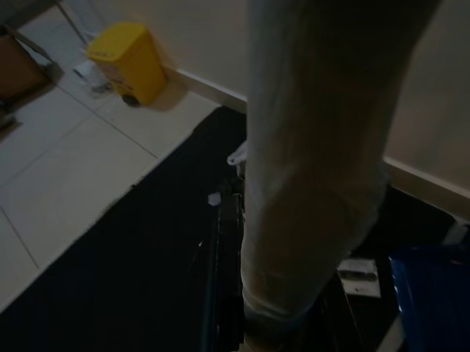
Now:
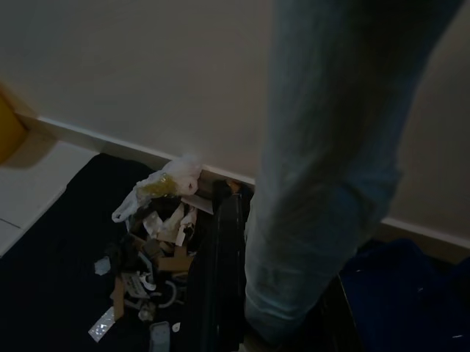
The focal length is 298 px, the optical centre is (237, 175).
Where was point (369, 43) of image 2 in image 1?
on the gripper
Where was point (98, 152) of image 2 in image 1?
[220, 105]
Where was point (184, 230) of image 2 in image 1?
hidden
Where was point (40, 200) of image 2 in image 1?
[172, 139]
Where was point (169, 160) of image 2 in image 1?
hidden
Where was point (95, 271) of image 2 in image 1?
[208, 201]
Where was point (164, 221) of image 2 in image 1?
hidden
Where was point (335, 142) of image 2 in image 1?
on the gripper
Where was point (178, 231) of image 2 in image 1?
hidden
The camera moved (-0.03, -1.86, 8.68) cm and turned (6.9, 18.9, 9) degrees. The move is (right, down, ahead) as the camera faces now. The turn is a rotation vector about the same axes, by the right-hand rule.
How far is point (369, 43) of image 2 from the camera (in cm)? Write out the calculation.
Match in image 1: it moves with the camera, so can't triangulate
Depth: about 4.2 cm
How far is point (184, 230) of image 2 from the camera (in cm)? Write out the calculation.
Match in image 1: hidden, so can't triangulate
Depth: about 74.9 cm
